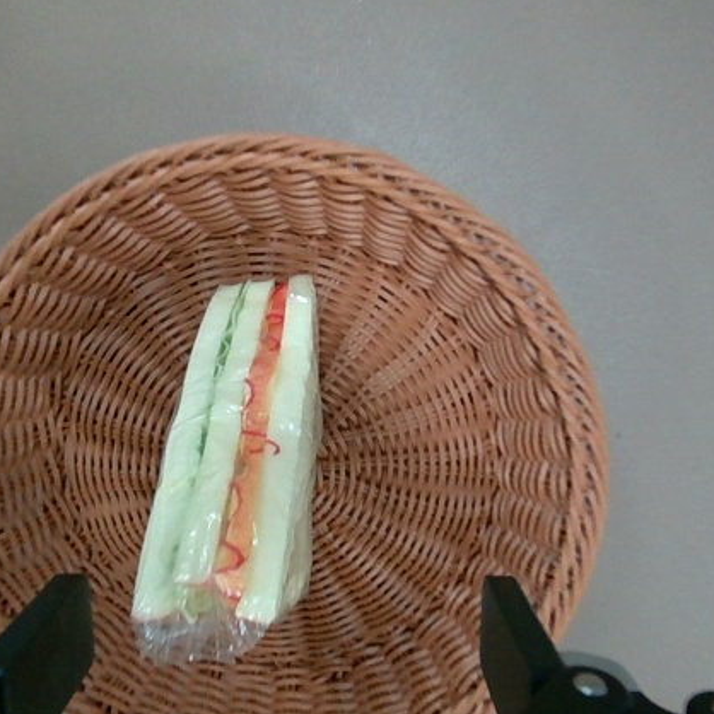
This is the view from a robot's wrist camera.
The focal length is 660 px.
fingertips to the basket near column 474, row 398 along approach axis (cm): 16
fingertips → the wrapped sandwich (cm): 8
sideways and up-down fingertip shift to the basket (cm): right: 8 / up: 1
